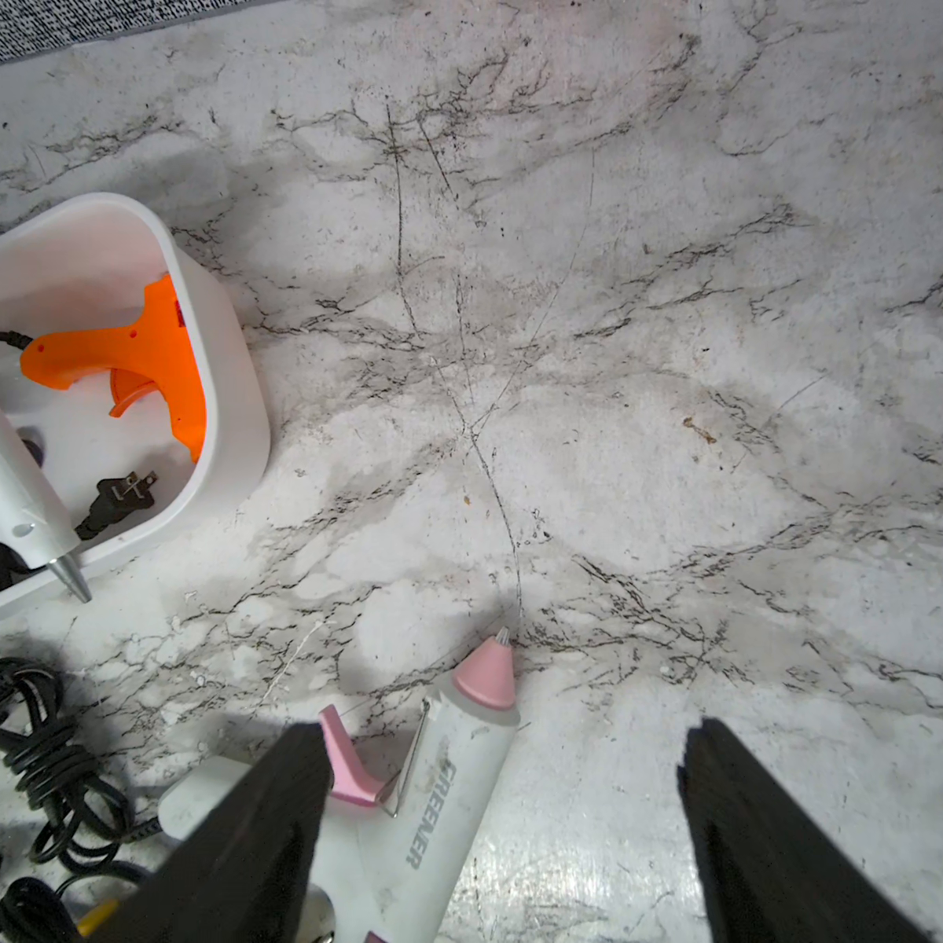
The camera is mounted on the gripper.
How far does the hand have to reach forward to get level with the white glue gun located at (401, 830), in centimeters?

7.4 centimeters from the fingertips.

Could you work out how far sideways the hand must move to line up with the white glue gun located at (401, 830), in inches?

Just about 1.8 inches left.

